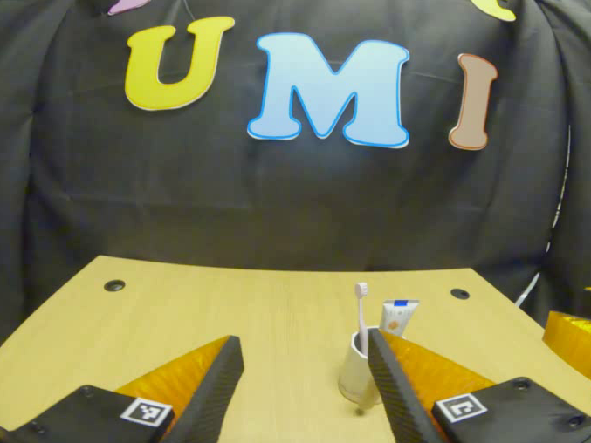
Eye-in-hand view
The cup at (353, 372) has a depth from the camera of 327 mm.
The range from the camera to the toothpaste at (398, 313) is 298 mm.
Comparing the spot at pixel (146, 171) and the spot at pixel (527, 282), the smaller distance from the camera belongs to the spot at pixel (146, 171).
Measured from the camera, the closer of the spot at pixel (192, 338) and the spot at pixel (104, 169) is the spot at pixel (192, 338).
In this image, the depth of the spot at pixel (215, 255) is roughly 706 mm.
